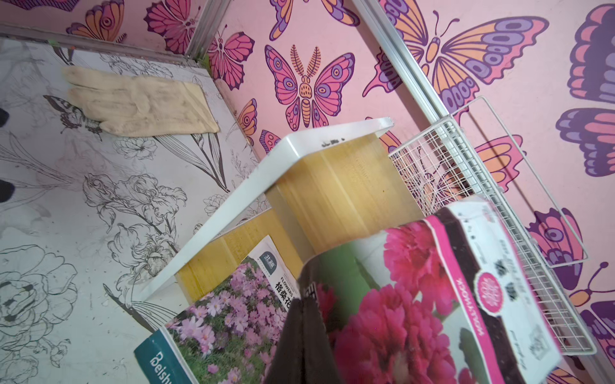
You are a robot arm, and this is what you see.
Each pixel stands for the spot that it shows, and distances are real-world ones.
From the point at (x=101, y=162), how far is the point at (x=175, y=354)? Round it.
Roughly 13 inches

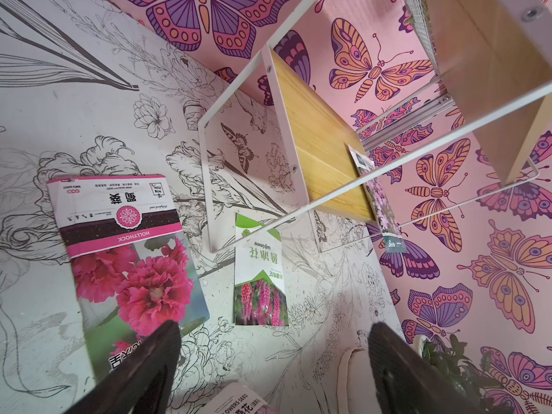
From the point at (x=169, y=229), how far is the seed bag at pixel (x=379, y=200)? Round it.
Roughly 12 inches

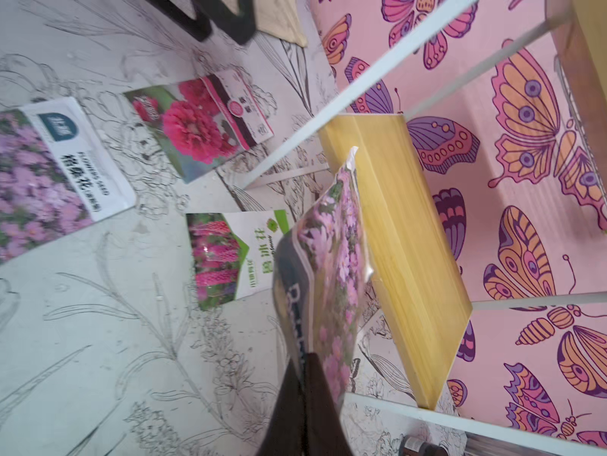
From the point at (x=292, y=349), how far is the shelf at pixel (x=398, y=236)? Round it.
Roughly 9 inches

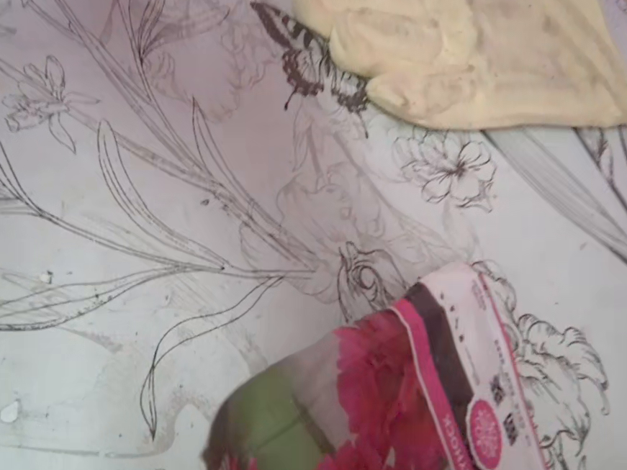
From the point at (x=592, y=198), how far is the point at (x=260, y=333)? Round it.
Roughly 9 inches

